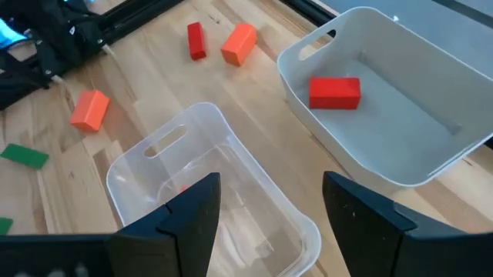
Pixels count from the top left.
Seen from the camera, to align the gripper with the red block at (334, 91), should I move the red block at (334, 91) left or right?
Answer:
left
To set a sponge in the opposite half of the image from the red block at (334, 91), should the robot put it in the left or right half?
Answer:
left
